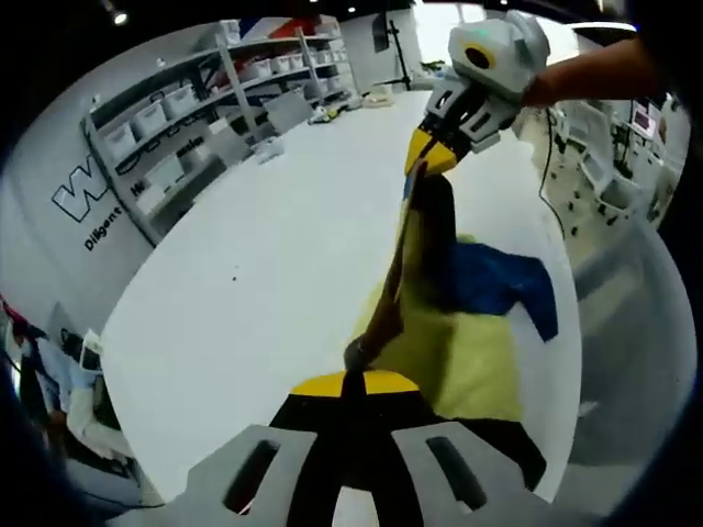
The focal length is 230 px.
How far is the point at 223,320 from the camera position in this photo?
35.2cm

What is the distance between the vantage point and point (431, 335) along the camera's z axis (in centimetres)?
26.3

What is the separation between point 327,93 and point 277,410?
414.9cm

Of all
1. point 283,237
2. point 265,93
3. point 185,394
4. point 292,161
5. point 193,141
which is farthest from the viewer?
point 265,93

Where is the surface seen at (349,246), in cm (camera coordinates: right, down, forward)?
(-1.1, -2.8, 40.0)

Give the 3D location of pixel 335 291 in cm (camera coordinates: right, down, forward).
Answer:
(-3.0, 4.2, 34.3)

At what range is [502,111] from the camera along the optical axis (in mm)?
148

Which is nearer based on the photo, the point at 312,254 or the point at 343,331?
the point at 343,331

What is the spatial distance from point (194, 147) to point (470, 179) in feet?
9.24

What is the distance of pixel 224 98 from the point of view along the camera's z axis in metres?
1.99

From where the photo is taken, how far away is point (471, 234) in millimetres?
356

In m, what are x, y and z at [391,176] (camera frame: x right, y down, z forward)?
(0.086, -0.210, 0.534)

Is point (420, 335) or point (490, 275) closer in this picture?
point (420, 335)

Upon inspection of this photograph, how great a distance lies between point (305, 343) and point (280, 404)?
0.301ft

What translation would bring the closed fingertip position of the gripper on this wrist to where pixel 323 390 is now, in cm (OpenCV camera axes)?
(-1.0, 0.0, -4.1)

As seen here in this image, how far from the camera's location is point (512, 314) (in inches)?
9.87

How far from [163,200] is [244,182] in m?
1.31

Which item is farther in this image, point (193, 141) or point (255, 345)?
point (193, 141)

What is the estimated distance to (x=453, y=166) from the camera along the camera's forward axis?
18.3cm

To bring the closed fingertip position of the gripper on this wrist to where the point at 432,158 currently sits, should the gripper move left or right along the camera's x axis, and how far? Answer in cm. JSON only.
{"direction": "right", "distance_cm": 7.1}

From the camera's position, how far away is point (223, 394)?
25.9 cm

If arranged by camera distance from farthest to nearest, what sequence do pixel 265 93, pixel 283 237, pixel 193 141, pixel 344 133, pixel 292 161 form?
pixel 265 93
pixel 193 141
pixel 344 133
pixel 292 161
pixel 283 237

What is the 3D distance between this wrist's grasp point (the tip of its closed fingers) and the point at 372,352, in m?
0.01

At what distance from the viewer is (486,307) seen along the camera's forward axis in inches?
10.33

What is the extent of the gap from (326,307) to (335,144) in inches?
27.03

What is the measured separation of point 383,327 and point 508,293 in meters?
0.23

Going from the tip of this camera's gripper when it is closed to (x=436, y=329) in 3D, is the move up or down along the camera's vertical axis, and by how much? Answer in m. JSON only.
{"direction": "down", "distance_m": 0.031}
